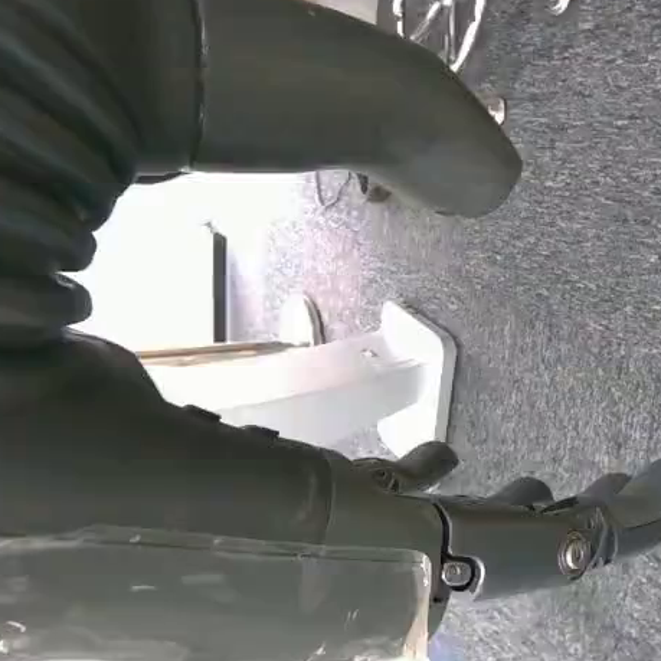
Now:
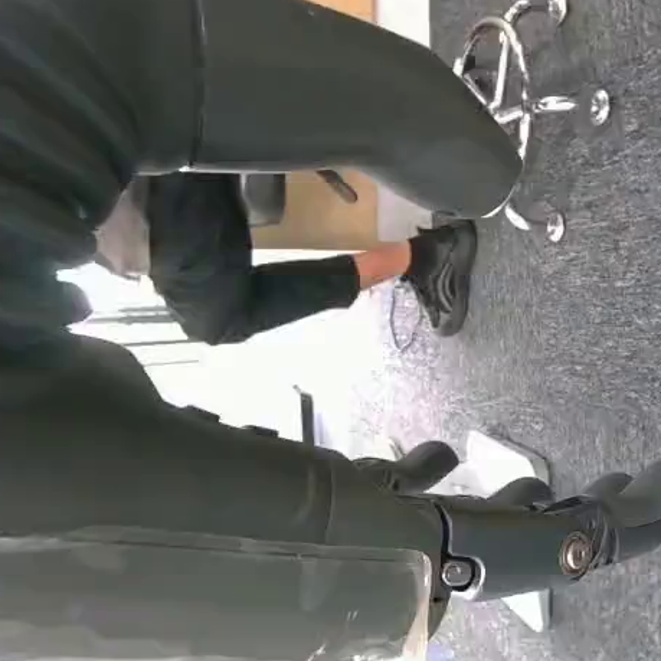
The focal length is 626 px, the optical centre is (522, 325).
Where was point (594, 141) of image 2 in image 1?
[547, 31]
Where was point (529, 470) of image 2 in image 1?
[439, 347]
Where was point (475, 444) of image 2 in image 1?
[390, 314]
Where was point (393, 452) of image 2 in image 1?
[309, 310]
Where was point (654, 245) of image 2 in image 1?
[588, 152]
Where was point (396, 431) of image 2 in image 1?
[312, 287]
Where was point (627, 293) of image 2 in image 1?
[554, 194]
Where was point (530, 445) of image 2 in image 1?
[442, 323]
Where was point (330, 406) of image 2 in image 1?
[245, 252]
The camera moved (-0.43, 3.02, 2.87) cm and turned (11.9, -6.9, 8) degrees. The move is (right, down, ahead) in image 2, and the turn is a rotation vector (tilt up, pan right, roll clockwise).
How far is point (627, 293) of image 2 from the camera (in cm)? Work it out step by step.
In image 1: (554, 194)
Lens distortion: small
Corrected for the turn = (554, 194) rotated by (-11.9, 6.9, -8) degrees = (619, 316)
Disparity in y = 316 - 293 = 23 px
Pixels from centre = 316 - 325 = -9 px
Depth = (focal length × move down - pixels from centre × move ahead) / disparity = (626 × 3.02 - (-9) × 2.87) / 23 = (1890.52 - (-25.83)) / 23 = 1916.35 / 23 = 83.3 cm
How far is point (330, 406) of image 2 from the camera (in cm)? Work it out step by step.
In image 1: (245, 252)
Lens distortion: small
Corrected for the turn = (245, 252) rotated by (-11.9, 6.9, -8) degrees = (332, 415)
Disparity in y = 415 - 406 = 9 px, too small to triangulate
Depth by eye ≈ 236.3 cm
